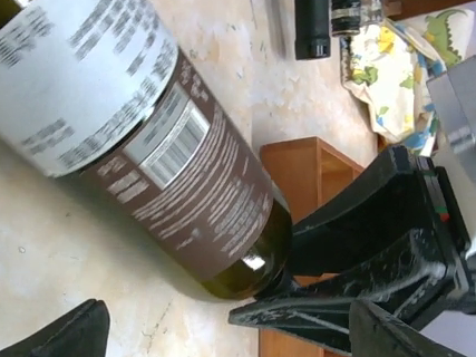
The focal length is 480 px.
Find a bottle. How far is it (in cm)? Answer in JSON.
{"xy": [65, 66], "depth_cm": 14.3}
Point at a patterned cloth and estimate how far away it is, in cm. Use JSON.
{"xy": [399, 52], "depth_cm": 59.0}
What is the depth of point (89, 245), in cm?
22.7
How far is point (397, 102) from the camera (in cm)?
62.7
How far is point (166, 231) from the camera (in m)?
0.202
